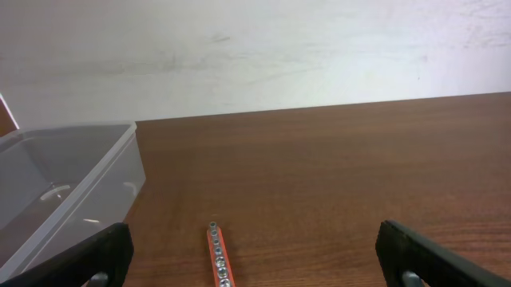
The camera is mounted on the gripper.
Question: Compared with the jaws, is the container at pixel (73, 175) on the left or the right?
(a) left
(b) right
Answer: a

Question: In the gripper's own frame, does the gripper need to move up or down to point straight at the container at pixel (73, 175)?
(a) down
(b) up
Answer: a

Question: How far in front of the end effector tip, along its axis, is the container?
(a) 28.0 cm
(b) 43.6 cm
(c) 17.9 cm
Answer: a

